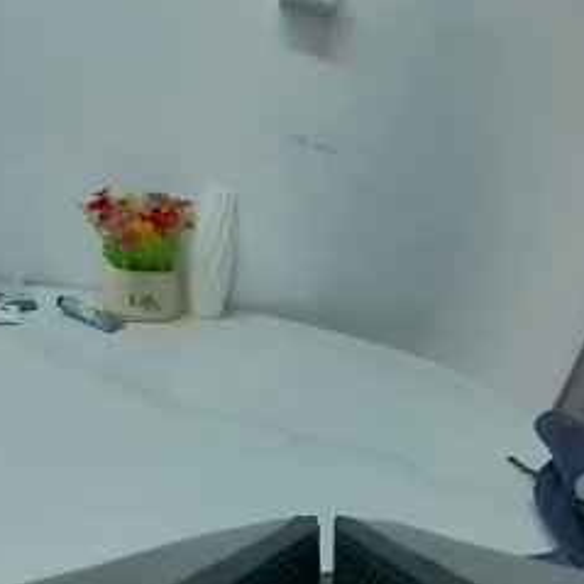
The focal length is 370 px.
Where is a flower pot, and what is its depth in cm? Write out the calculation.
Position in the image: (130, 292)
Edges: (103, 290), (179, 299)
Span in pixels = sqrt((179 - 103)^2 + (299 - 290)^2) = 77 px
True span: about 11.6 cm
Depth = focal length * true span / span in pixels = 370 * 11.6 / 77 = 55.7 cm
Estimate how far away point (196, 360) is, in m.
0.481
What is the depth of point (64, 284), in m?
0.582
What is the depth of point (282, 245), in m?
0.661
